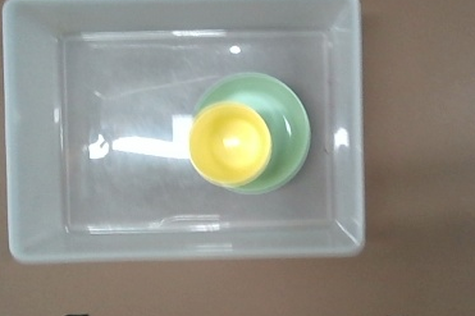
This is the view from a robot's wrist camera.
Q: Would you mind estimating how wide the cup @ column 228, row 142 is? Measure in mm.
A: I'd put it at 78 mm.
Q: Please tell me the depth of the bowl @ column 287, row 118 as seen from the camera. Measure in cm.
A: 51.1 cm.
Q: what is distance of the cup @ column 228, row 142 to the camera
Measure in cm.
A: Its depth is about 47.1 cm.
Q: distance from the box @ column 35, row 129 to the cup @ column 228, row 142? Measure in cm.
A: Straight line: 19.5 cm.
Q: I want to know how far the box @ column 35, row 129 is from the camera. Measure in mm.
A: It's about 489 mm away.
